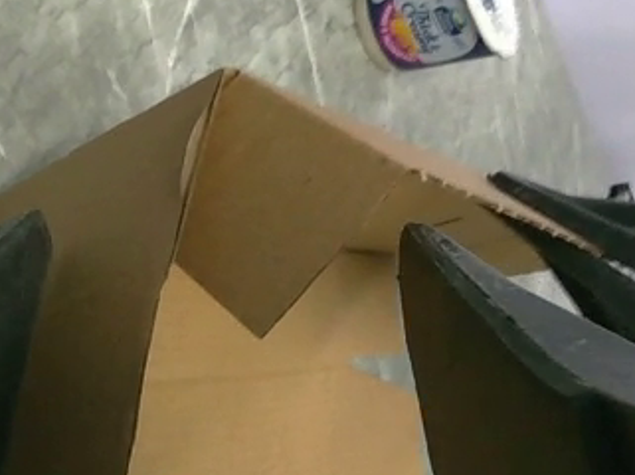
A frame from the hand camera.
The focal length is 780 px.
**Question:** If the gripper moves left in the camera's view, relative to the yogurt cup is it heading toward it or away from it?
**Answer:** Away from it.

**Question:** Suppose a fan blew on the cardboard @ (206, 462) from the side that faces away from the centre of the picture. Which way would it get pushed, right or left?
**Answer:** Right.

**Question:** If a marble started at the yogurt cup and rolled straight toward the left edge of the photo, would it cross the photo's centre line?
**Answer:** Yes.

